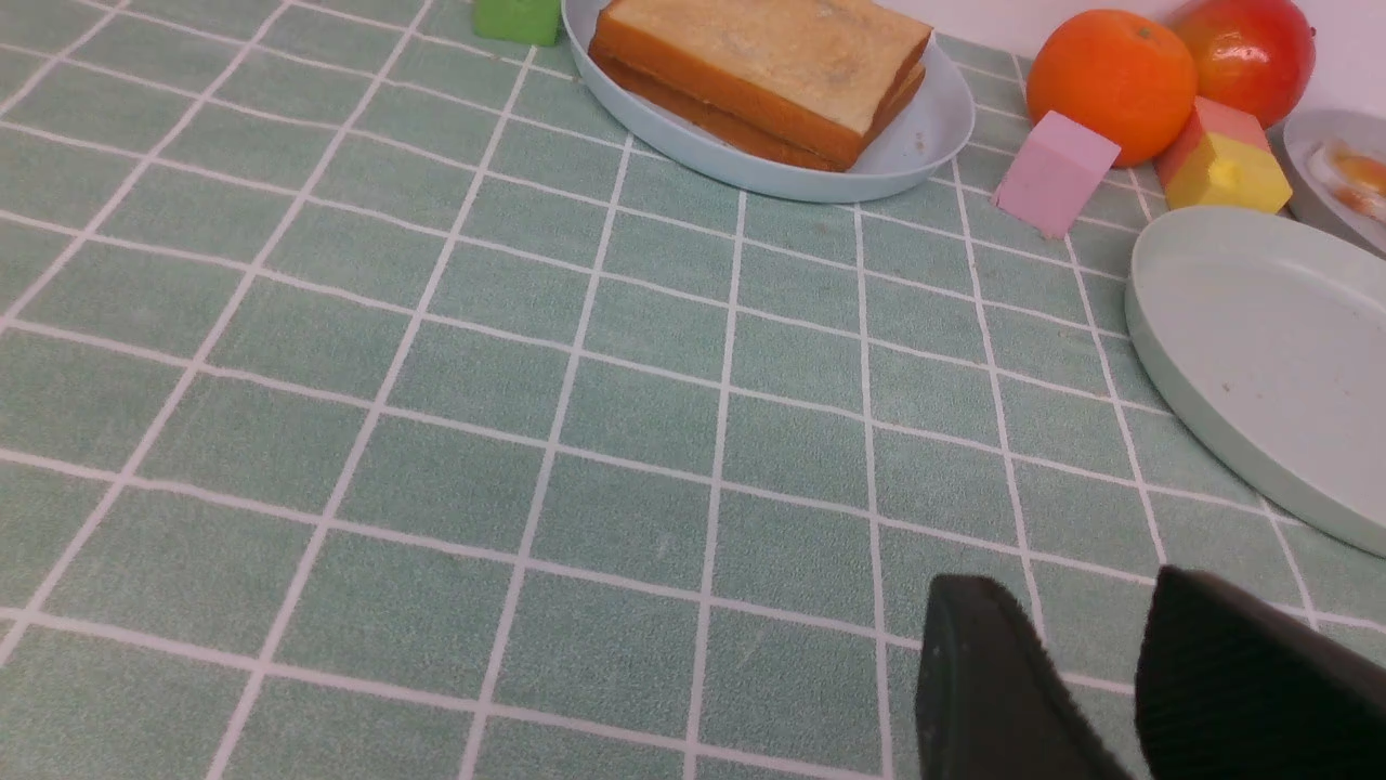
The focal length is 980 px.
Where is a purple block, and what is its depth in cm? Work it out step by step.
Location: (1066, 158)
Edges: (1019, 152), (1091, 197)
Size in pixels = √((1091 − 1019)² + (197 − 152)²) = 85 px
Physical size ≈ 3.5 cm
Depth = focal length × physical size ÷ size in pixels = 980 × 3.5 ÷ 85 = 40.4 cm
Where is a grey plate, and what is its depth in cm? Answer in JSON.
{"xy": [1253, 294], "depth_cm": 42.7}
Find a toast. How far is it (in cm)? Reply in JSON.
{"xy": [796, 63], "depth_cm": 40.6}
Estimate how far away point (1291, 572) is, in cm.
32.7
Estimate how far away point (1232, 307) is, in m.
0.415
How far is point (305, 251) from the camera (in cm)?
31.6
